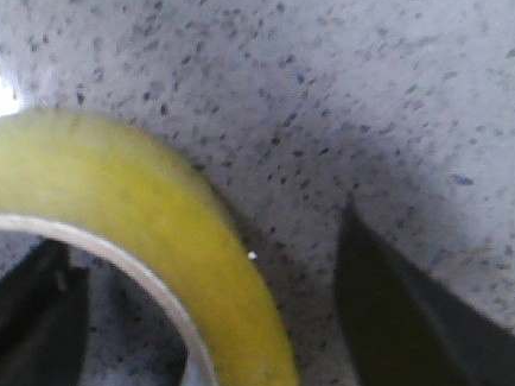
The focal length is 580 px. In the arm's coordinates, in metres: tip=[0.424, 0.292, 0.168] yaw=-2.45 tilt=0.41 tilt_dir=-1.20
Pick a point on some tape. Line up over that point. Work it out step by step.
Tape: pixel (86, 181)
Spot straight below the gripper: (211, 273)
Gap right in the image ≈ -0.024 m
Gap up in the image ≈ 0.020 m
Image right, in the arm's axes = (cos(yaw), sin(yaw)) = (cos(-2.45), sin(-2.45)) = (-0.770, -0.638)
Image up, in the arm's axes = (-sin(yaw), cos(yaw)) = (0.638, -0.770)
Move = gap right × image right + gap up × image up = -0.024 × (-0.770, -0.638) + 0.020 × (0.638, -0.770) = (0.031, 0.000) m
New position = tip + move = (0.424, 0.292) + (0.031, 0.000) = (0.455, 0.292) m
Distance to move = √(0.031² + 0.000²) = 0.031 m
Lined up before the move (within 0.02 m)? 0.031 ≥ 0.02, so no
